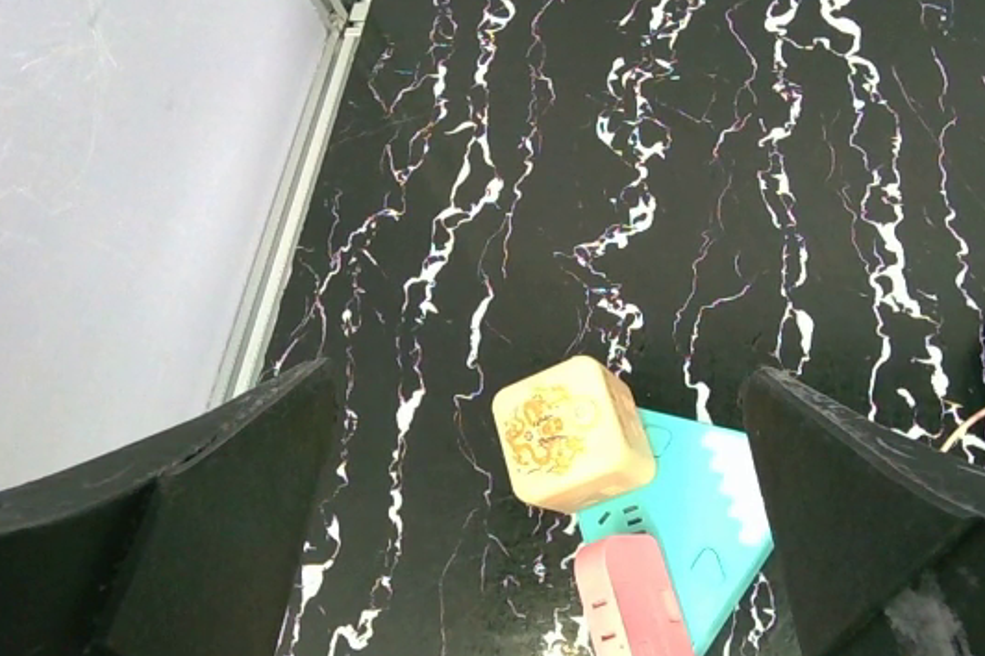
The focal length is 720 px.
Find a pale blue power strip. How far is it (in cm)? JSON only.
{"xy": [700, 506], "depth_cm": 34.7}
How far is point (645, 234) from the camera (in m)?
0.47
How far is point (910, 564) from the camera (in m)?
0.09
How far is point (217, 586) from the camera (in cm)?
9.5
